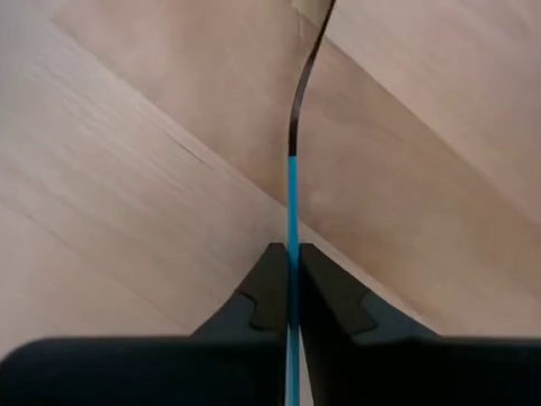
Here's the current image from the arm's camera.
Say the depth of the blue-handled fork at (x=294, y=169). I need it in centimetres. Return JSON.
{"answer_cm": 10.7}

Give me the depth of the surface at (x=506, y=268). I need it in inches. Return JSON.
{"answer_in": 4.7}

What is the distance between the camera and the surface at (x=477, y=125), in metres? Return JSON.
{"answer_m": 0.115}

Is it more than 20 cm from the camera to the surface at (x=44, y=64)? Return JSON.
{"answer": false}

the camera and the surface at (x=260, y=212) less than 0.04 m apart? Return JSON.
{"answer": false}

